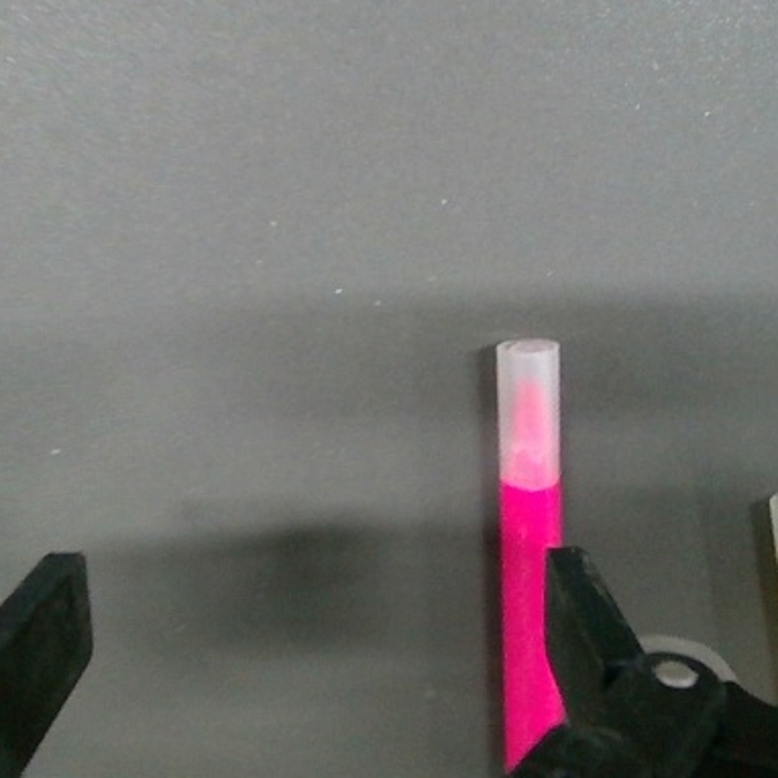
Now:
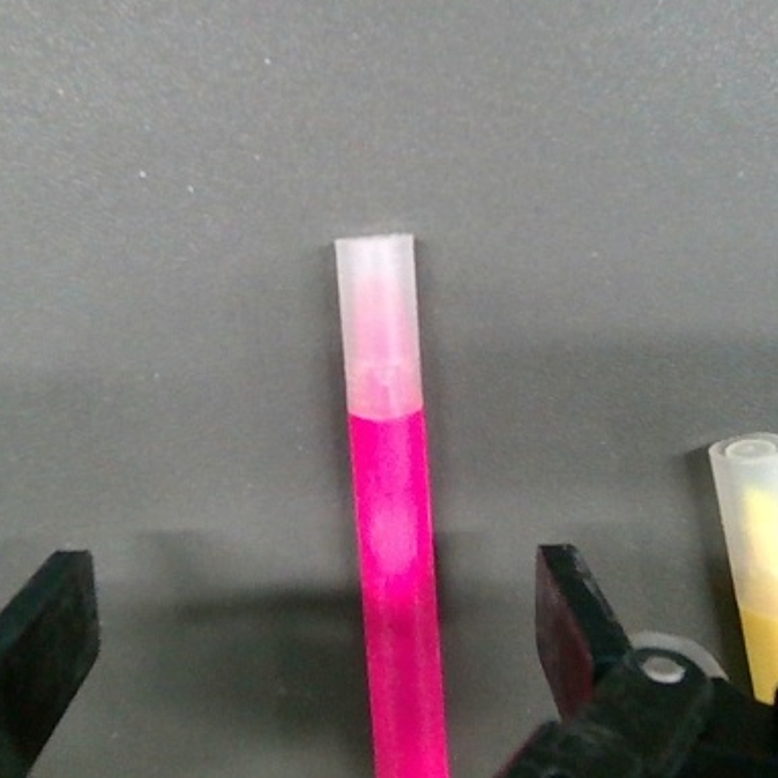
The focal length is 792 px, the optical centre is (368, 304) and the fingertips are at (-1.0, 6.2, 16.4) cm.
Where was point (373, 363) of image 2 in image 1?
[528, 446]
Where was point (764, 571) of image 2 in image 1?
out of view
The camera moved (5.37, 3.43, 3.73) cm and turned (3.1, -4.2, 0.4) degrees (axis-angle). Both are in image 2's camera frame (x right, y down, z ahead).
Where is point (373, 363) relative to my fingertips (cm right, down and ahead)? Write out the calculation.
Same point in image 1: (528, 446)
Lens distortion: small
With the camera's turn undone = (528, 446) rotated by (-3.1, 4.2, -0.4) degrees = (593, 492)
Shift in x = 593 - 373 = 220 px
Pixels from centre = 593 - 368 = 225 px
Depth = (focal length * move right - pixels from centre * move ahead) / shift = (792 * 5.37 - 225 * 3.73) / 220 = (4253.04 - 839.25) / 220 = 3413.79 / 220 = 15.5 cm
Right of the camera = (x - centre x) * depth / focal length = (373 - 368) * 15.5 / 792 = 0.1 cm
Down from the camera = (y - centre y) * depth / focal length = (363 - 304) * 15.5 / 792 = 1.2 cm
Offset = (right, down, depth) - fingertips = (0.1, 1.2, 15.5) - (-1.0, 6.2, 16.4) = (1.1, -5.0, -0.9) cm
Is that point where the fingertips would close? no
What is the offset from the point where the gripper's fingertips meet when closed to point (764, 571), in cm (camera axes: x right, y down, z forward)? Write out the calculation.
Same point in image 1: out of view, so can't triangulate
Depth by eye ~ 15.9 cm
Right of the camera = (x - centre x) * depth / focal length = (764 - 368) * 15.9 / 792 = 8.0 cm
Down from the camera = (y - centre y) * depth / focal length = (571 - 304) * 15.9 / 792 = 5.4 cm
Offset = (right, down, depth) - fingertips = (8.0, 5.4, 15.9) - (-1.0, 6.2, 16.4) = (9.0, -0.8, -0.5) cm
Is that point where the fingertips would close? no
